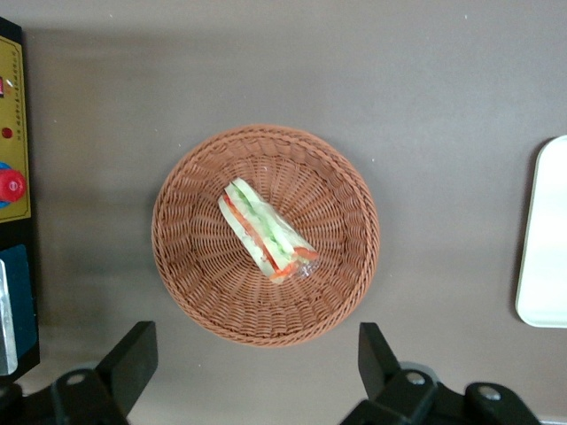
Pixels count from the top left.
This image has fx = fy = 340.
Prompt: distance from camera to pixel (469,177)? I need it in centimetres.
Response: 46.2 centimetres.

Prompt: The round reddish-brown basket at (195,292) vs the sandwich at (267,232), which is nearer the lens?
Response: The sandwich.

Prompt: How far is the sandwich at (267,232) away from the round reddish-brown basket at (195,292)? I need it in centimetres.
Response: 16.5 centimetres.

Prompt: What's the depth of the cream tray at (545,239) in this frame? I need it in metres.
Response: 0.464 metres.

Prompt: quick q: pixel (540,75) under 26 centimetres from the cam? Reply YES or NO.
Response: NO.

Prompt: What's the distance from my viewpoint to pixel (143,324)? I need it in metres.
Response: 0.141 metres.

